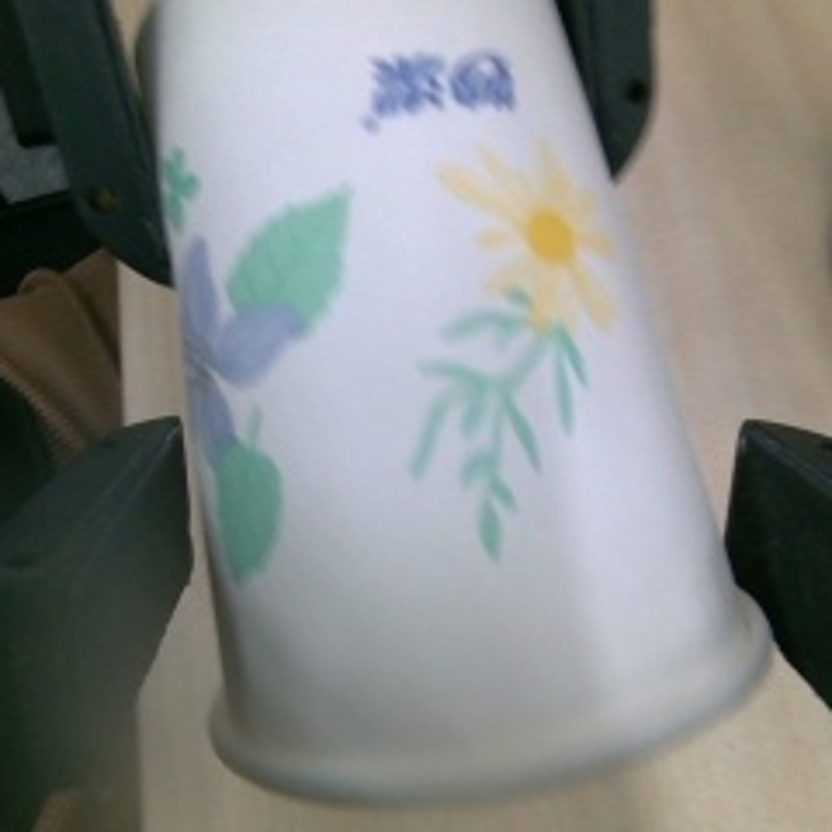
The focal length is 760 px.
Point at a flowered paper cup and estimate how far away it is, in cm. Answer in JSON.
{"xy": [490, 625], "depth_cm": 5.4}
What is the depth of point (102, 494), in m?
0.085
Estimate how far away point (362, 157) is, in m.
0.062
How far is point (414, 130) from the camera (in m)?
0.063
